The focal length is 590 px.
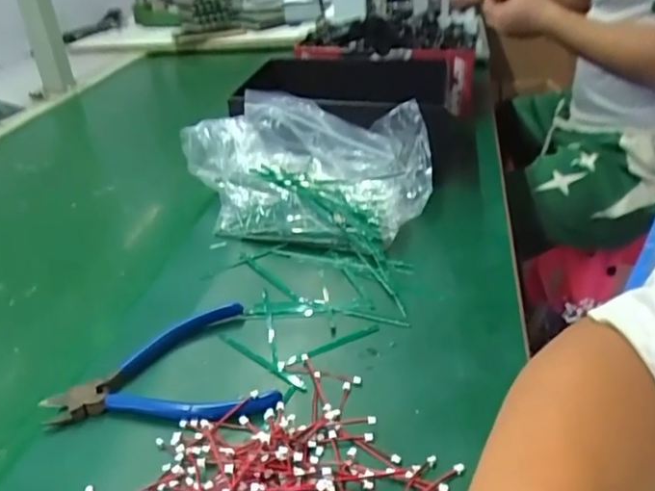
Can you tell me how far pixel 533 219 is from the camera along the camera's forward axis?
105.9cm

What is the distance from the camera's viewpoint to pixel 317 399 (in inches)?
14.62

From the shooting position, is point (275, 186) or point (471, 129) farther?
point (471, 129)

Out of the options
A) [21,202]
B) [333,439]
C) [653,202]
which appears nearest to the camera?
[333,439]

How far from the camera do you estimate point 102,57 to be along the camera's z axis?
143.0 centimetres

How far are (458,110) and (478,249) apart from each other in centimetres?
34.5

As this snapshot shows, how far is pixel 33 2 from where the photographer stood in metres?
0.933

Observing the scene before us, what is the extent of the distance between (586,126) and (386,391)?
0.954 m

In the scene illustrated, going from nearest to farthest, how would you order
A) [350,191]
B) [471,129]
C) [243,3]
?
[350,191]
[471,129]
[243,3]

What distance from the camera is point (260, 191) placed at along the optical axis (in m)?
0.551

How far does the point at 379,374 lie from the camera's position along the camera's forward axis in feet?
1.283

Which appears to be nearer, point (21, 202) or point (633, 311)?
point (633, 311)

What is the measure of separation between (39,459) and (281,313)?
0.189 metres

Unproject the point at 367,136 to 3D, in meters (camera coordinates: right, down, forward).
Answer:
(0.035, -0.095, 0.509)

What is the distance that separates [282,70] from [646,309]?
62.7 centimetres

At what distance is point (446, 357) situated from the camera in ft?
1.318

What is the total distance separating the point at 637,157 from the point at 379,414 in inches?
33.95

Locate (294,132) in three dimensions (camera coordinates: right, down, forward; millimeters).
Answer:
(-31, -107, 554)

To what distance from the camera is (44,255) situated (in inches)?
26.58

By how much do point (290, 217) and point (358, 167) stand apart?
77 mm

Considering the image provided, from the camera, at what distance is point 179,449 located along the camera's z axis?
1.102 feet

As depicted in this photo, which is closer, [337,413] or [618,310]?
[618,310]

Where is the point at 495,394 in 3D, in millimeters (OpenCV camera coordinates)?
(105, 93, 365)
